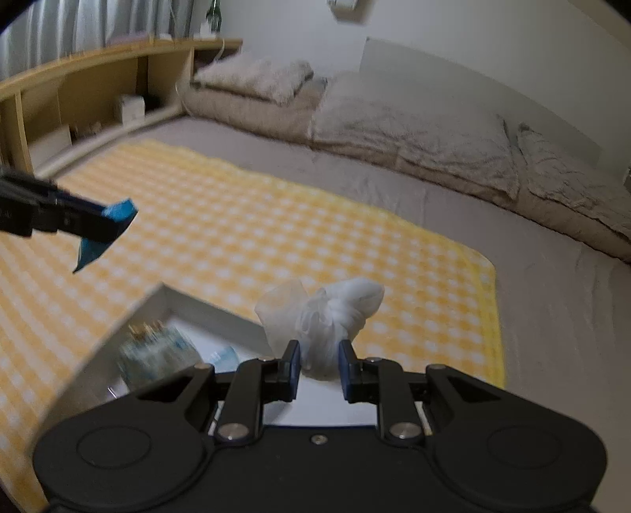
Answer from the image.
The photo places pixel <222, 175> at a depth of 63.8 cm.
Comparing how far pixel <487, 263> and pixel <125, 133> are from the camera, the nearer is pixel <487, 263>.
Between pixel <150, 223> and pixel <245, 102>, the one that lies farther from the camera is pixel <245, 102>.
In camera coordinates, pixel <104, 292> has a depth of 34.2 cm.
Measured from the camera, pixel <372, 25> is 85.5 cm away.
